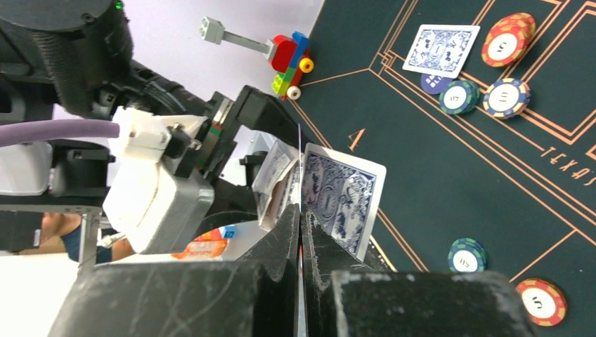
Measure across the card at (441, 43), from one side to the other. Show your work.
Actual size ≈ 6.7 cm
Edge pixels: (436, 75), (445, 25)
Apparent size = sqrt((445 - 436)^2 + (75 - 25)^2) = 51 px
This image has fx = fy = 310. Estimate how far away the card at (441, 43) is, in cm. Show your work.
Depth = focal length * actual size / apparent size = 310 * 6.7 / 51 = 40.7 cm
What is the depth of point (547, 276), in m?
0.29
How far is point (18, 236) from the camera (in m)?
0.93
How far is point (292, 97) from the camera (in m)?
0.65
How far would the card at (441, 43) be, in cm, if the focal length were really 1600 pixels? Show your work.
Depth = focal length * actual size / apparent size = 1600 * 6.7 / 51 = 210.2 cm
